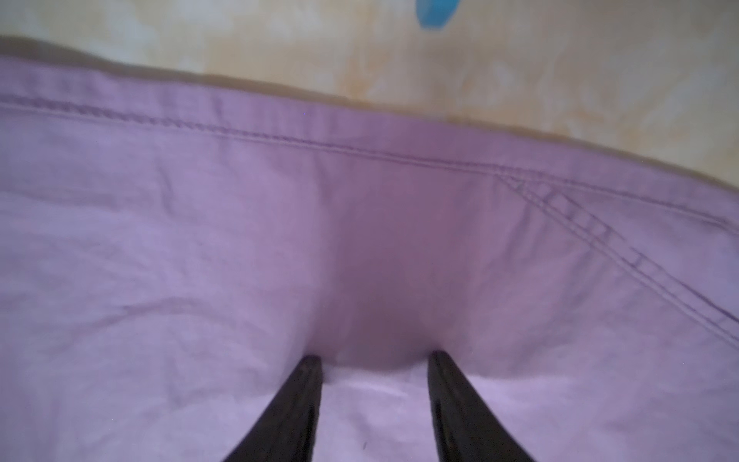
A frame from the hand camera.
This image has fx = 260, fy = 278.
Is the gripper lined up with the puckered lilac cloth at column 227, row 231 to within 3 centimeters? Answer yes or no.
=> No.
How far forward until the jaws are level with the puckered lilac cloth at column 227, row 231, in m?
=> 0.01 meters ahead.
